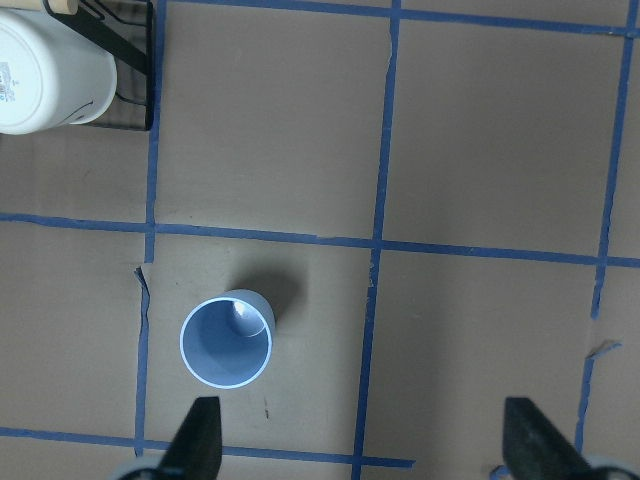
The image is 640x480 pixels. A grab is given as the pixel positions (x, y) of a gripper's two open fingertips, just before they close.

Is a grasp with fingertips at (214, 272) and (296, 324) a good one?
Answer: No

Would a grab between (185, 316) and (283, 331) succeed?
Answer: Yes

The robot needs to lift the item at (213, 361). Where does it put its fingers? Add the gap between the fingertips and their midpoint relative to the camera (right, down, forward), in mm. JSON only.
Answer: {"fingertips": [[191, 305], [272, 362]], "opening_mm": 90, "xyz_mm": [-83, 84, 423]}

